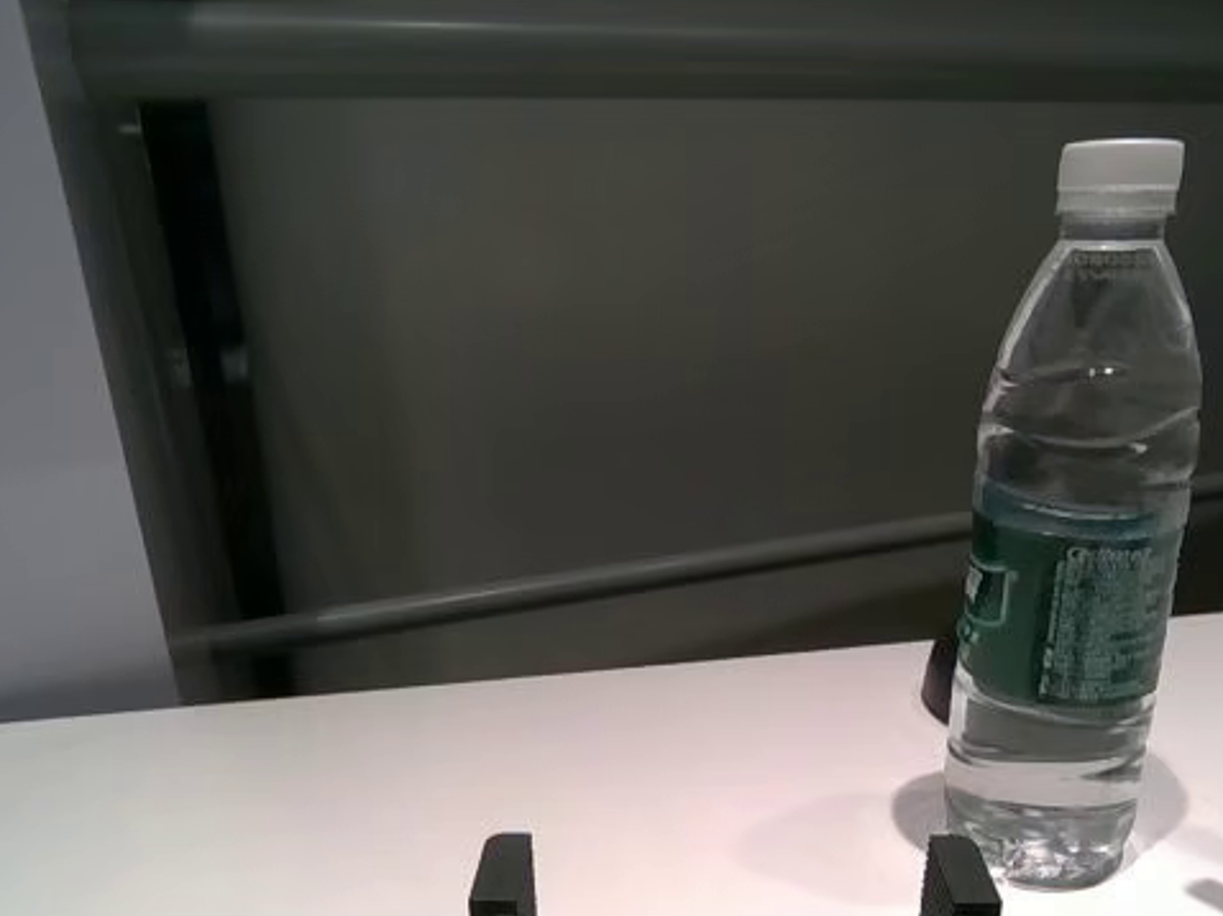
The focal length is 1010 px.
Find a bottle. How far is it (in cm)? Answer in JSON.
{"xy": [1078, 543], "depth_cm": 27.5}
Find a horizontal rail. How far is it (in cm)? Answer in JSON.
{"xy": [635, 582], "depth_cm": 73.5}
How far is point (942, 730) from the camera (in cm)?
41.6
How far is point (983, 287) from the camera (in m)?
0.929
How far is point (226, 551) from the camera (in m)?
0.803
